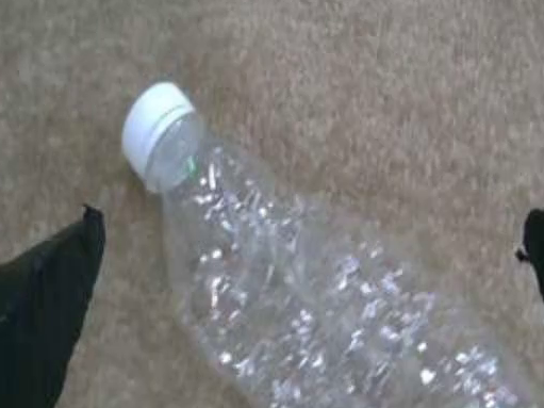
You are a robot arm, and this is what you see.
Question: What's the camera depth reading for the surface at (133,362)? (in millimetres) Roughly is fine. Don't use digits.
Answer: two hundred twelve millimetres

Question: Can you tell me which is farther away, the surface at (64,198) or the surface at (182,386)?
Answer: the surface at (64,198)

Question: What's the depth to the bottle at (340,349)? (in millimetres) Roughly is fine. Don't use digits.
Answer: two hundred ten millimetres

Question: Please determine whether the surface at (5,249) is closer to the camera than the surface at (468,210).
Answer: yes

